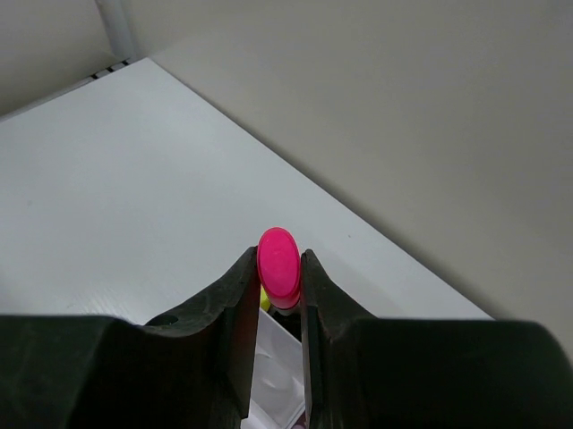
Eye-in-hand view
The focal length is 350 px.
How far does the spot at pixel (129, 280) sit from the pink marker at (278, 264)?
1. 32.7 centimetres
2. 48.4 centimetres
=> 1
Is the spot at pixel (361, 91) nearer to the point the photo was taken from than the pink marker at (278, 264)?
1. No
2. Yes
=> 1
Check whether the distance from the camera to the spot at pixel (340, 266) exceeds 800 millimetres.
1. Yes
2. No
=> 2
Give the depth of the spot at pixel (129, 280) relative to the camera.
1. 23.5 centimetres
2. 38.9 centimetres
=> 2
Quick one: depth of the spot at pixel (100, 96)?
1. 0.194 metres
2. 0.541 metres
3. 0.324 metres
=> 2
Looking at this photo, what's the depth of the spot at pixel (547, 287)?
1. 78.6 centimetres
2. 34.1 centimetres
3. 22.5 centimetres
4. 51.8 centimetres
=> 2
